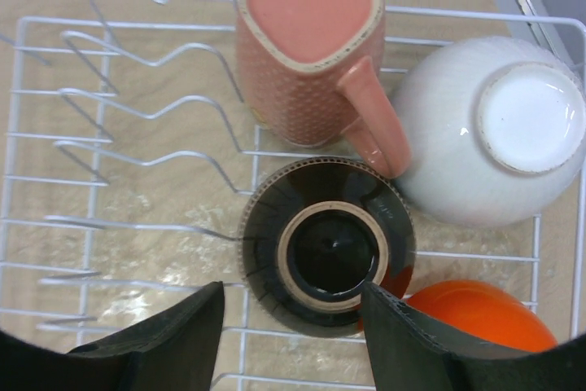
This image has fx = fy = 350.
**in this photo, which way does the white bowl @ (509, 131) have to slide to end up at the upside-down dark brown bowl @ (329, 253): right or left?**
Left

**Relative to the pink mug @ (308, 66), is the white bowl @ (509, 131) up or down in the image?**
Down

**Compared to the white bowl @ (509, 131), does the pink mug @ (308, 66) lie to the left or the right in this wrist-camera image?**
Left

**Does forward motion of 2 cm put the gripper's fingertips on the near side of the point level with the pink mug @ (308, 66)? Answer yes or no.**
Yes

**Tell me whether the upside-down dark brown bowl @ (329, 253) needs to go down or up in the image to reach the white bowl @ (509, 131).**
Up

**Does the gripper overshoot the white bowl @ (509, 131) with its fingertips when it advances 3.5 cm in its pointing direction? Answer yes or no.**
No

